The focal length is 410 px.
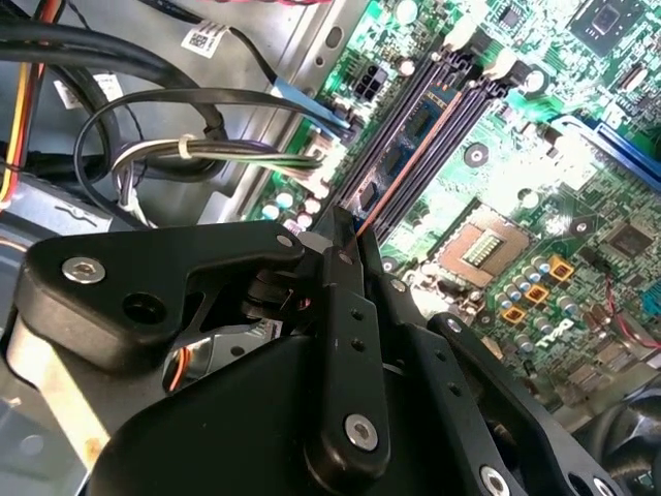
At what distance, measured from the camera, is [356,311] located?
9.3cm

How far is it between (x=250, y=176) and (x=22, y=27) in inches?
4.28

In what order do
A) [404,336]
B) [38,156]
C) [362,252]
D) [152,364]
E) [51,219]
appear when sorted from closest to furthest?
[152,364]
[404,336]
[362,252]
[51,219]
[38,156]

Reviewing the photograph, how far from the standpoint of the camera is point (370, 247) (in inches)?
5.51

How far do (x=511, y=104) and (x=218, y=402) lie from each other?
182mm

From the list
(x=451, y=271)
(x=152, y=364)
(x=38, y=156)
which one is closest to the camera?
(x=152, y=364)

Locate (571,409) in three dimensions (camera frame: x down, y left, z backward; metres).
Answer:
(0.100, -0.149, -0.249)

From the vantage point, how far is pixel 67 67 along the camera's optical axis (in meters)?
0.15

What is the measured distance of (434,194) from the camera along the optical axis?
0.21 m

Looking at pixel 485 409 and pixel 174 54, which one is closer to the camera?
pixel 485 409

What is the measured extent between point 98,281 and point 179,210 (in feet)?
0.55

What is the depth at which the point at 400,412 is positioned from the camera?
0.256 ft

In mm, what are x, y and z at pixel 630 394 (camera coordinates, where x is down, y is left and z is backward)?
(77, -158, -212)

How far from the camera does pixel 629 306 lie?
24.6cm

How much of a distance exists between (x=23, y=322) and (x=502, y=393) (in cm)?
9.8

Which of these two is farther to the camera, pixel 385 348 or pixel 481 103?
pixel 481 103

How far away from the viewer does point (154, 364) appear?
0.07 metres

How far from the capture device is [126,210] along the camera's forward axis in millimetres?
173

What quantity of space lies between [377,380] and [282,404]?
0.70 inches

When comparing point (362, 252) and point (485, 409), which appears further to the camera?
point (362, 252)

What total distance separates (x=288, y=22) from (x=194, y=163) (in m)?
0.08

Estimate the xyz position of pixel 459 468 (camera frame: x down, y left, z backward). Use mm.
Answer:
(35, -20, -63)

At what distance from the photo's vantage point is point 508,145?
196 mm
